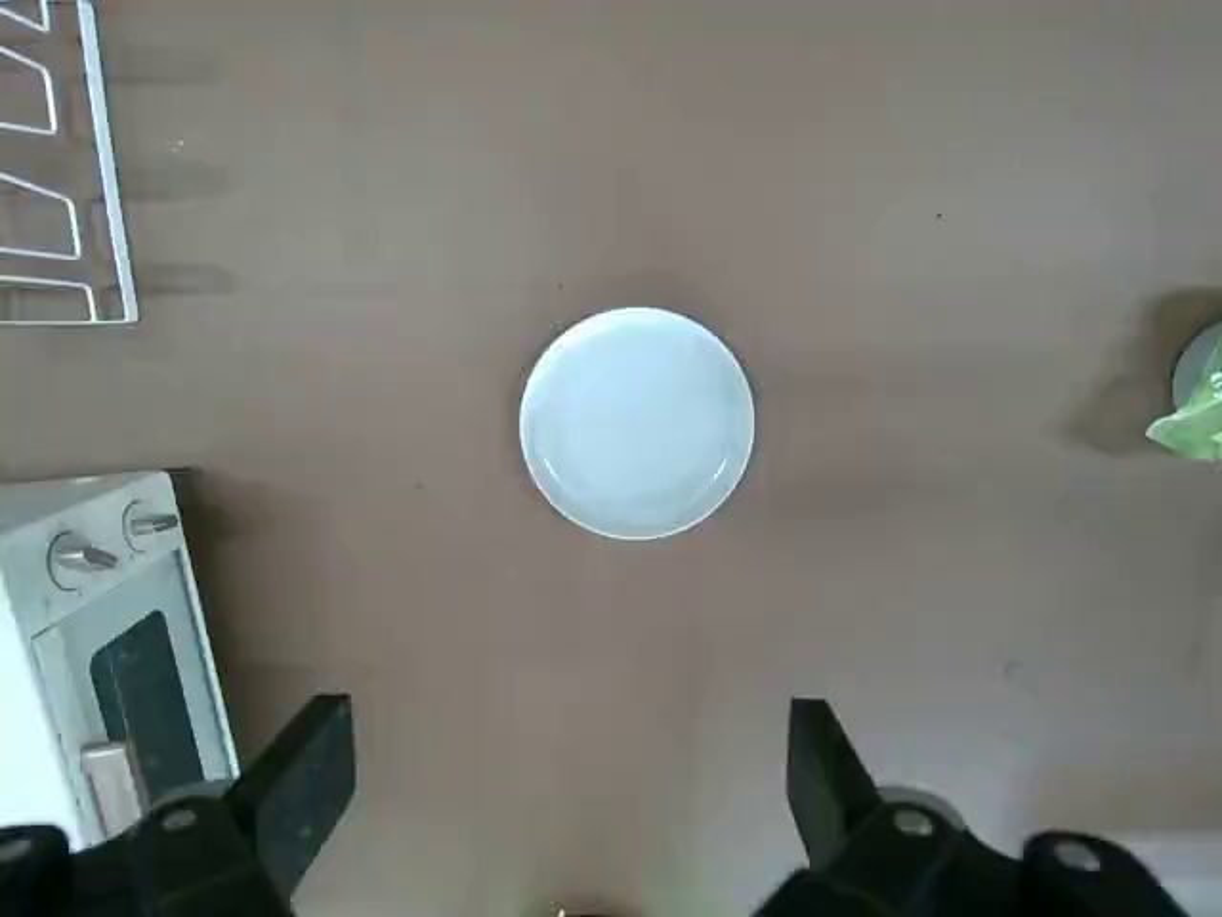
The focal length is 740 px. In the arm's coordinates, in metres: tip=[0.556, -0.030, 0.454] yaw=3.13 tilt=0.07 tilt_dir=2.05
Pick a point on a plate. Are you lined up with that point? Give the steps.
Plate: pixel (638, 409)
Where the gripper would land: (594, 428)
Gap right in the image ≈ 0.035 m
Gap up in the image ≈ 0.015 m
Image right, in the arm's axes = (cos(yaw), sin(yaw)) = (cos(3.13), sin(3.13)) = (-1.000, 0.012)
Image up, in the arm's axes = (-sin(yaw), cos(yaw)) = (-0.012, -1.000)
Move = gap right × image right + gap up × image up = 0.035 × (-1.000, 0.012) + 0.015 × (-0.012, -1.000) = (-0.035, -0.015) m
Goal = tip + move = (0.556, -0.030) + (-0.035, -0.015) = (0.521, -0.045) m
Length of the move = √((-0.035)² + (-0.015)²) = 0.038 m
Lined up (within 0.02 m)? 0.038 ≥ 0.02, so no
